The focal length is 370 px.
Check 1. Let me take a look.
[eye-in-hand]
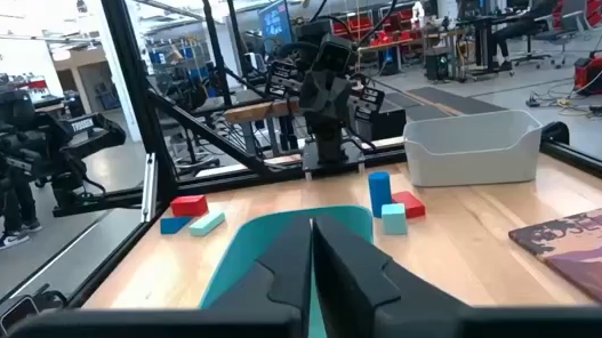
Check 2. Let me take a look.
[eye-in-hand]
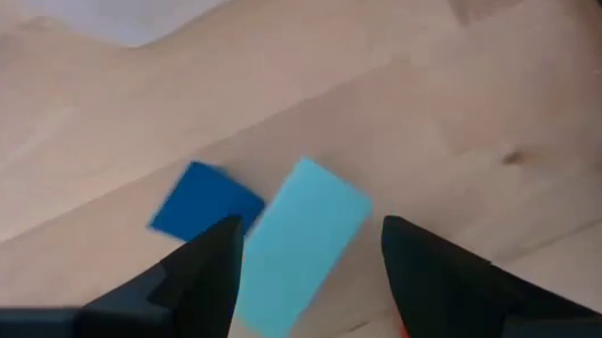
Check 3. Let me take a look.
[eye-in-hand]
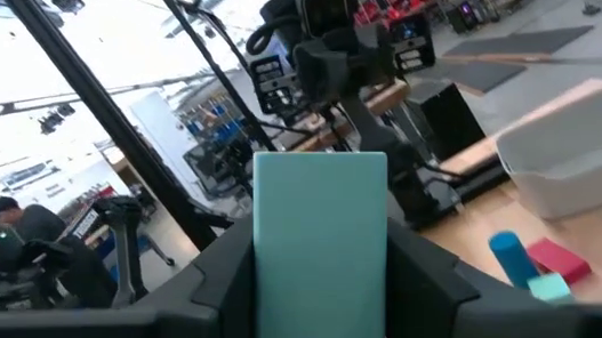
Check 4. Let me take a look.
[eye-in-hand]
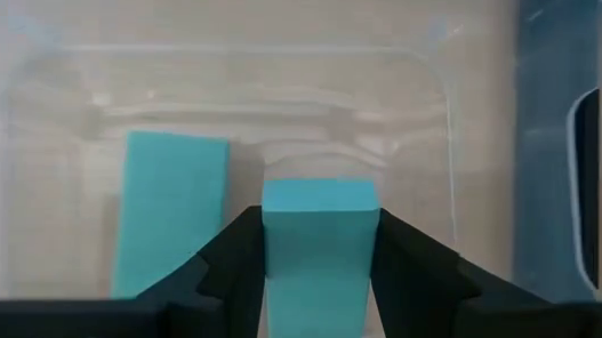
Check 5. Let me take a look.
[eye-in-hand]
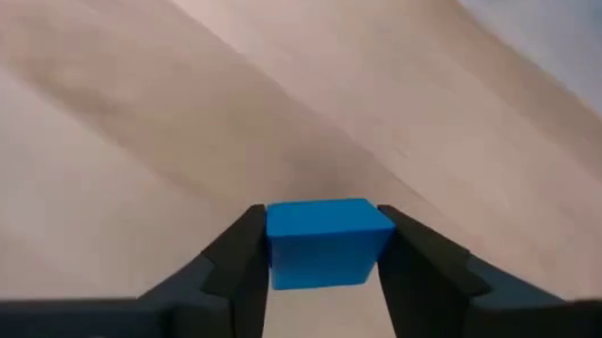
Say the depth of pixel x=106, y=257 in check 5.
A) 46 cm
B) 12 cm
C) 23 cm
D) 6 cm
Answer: B
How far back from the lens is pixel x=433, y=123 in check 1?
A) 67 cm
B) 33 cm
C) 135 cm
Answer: A
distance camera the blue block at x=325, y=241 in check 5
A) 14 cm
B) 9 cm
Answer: B
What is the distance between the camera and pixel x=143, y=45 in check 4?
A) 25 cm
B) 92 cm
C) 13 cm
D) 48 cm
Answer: C
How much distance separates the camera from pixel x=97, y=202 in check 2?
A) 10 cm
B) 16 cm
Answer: B
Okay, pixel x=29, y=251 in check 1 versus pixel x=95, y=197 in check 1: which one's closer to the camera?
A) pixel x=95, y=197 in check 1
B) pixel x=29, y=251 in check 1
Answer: A
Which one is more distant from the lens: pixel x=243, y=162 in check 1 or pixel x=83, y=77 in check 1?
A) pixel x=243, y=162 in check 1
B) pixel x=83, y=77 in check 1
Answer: B
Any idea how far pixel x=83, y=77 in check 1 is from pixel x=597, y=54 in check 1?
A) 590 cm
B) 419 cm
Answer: A
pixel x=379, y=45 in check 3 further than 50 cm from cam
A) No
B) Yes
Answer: A
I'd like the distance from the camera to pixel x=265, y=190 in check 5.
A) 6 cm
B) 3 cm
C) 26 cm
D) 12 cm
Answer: D
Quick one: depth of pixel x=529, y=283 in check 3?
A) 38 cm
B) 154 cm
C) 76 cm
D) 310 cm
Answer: A
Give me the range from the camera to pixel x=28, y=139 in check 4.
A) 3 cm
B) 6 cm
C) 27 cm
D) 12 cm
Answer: D
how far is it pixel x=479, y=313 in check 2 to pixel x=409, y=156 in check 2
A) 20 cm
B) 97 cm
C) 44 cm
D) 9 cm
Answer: D
